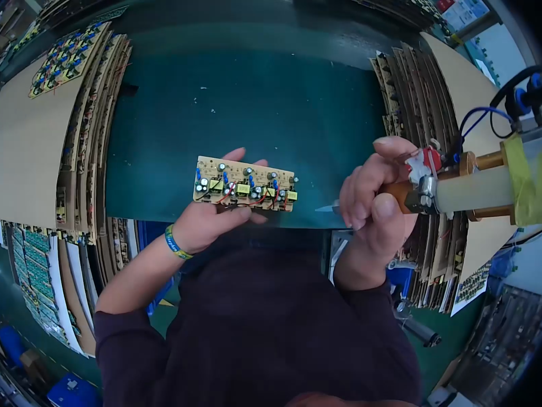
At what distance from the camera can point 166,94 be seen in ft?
1.008

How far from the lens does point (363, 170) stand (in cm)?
15.4

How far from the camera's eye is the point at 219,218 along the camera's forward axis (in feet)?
0.829

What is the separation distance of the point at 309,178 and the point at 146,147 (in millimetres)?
292

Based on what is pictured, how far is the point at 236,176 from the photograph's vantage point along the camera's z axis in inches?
10.65

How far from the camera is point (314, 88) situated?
1.137 ft

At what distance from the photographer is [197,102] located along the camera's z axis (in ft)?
1.050

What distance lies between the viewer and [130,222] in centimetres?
68.4

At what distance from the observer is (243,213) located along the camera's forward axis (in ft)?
0.860

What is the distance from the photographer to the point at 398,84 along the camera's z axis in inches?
11.43

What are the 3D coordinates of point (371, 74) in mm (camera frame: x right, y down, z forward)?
(233, -286, 365)

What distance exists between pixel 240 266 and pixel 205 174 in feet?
0.646

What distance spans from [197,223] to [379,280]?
29.8 centimetres

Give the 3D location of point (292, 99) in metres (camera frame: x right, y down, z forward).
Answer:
(0.043, -0.186, 0.341)

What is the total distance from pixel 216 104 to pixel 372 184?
0.293m

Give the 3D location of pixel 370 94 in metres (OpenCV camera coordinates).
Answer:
(0.218, -0.227, 0.363)
